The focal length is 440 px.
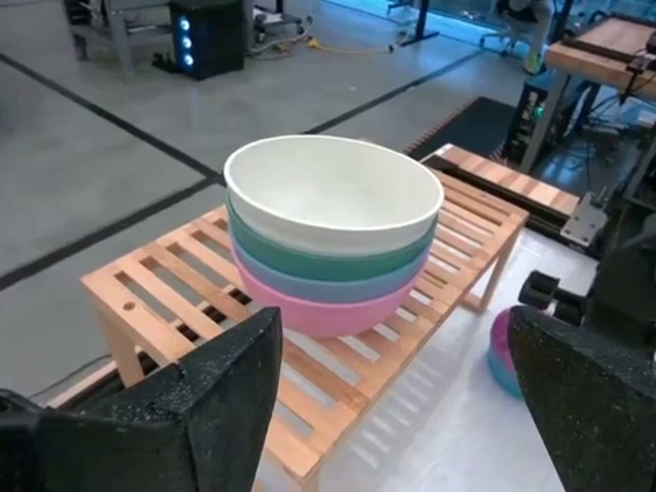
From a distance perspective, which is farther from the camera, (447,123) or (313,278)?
(447,123)

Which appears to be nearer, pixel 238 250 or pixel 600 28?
pixel 238 250

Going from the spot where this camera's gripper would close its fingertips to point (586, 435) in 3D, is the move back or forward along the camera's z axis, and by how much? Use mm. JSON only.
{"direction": "back", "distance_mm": 35}

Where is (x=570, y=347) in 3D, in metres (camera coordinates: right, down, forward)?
(0.044, 0.019, 0.077)

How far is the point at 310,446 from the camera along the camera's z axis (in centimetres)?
28.3

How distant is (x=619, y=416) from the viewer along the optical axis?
0.065 metres

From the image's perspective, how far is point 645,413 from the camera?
6.0cm

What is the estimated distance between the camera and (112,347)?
44.6cm

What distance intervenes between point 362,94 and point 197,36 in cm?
131.4

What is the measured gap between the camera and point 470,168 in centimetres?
93.7

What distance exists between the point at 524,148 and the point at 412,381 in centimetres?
249.9

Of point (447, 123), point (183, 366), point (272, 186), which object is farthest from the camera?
point (447, 123)

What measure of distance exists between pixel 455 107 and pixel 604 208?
112.08 inches

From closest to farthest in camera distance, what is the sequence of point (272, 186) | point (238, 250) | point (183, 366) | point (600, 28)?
1. point (183, 366)
2. point (238, 250)
3. point (272, 186)
4. point (600, 28)

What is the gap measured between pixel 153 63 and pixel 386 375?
13.068 ft

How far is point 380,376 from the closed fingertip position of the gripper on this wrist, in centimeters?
23.4

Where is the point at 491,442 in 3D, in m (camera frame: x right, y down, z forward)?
(0.182, 0.219, 0.479)

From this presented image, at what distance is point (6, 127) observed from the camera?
2.728 m

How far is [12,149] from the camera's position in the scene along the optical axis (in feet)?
8.375

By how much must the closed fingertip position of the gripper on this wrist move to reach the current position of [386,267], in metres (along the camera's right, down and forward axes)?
(0.019, -0.007, 0.165)

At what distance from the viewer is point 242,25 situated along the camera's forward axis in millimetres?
3556

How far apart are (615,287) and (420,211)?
180 mm

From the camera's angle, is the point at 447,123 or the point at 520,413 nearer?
the point at 520,413

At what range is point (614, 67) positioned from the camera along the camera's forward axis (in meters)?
1.732

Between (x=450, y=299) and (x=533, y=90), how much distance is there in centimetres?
264.1

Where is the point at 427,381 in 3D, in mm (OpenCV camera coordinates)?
(122, 167, 534)

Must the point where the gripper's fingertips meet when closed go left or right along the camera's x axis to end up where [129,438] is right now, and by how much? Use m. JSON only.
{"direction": "left", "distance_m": 0.038}
